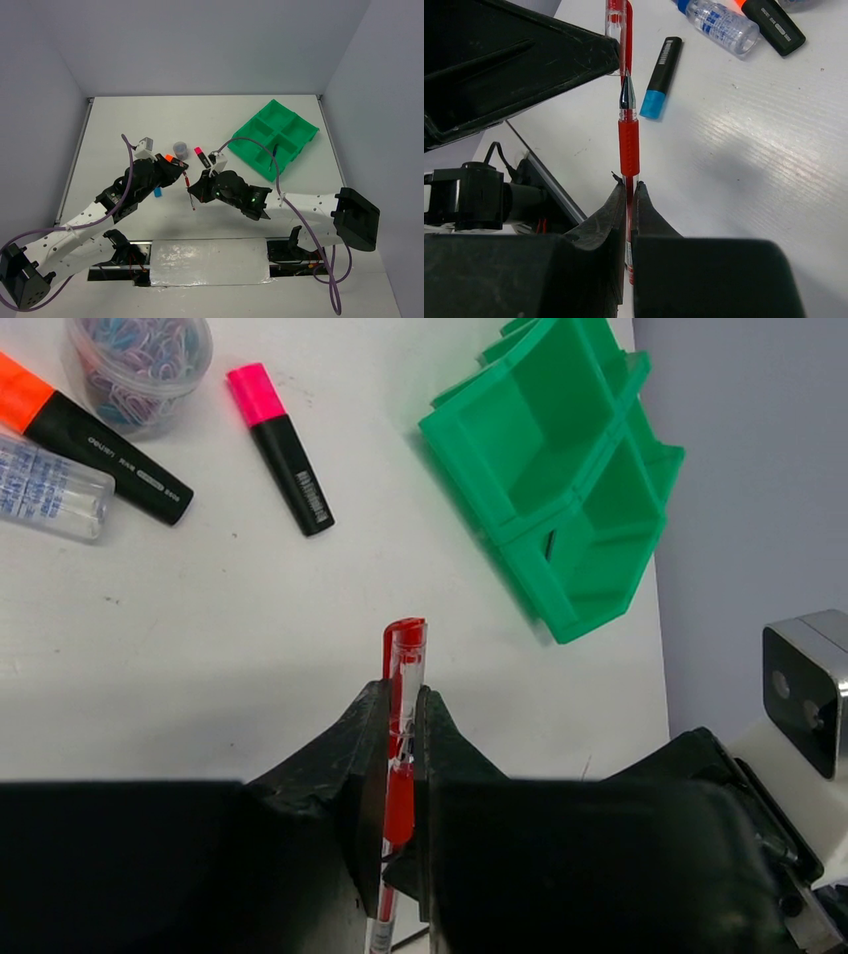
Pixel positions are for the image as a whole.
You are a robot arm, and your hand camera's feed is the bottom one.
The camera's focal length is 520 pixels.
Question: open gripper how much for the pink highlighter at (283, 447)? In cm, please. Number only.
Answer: 2.4

